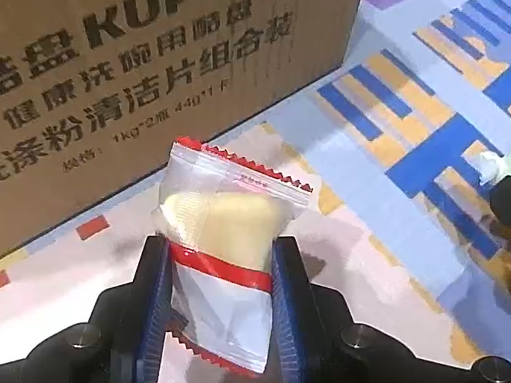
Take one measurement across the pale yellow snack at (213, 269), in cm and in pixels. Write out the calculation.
Actual size ≈ 5.6 cm
Edge pixels: (192, 348), (245, 158)
Size in pixels = √((245 − 192)² + (348 − 158)²) = 197 px
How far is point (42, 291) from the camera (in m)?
0.169
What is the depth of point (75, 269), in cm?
17.5
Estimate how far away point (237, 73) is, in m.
0.180
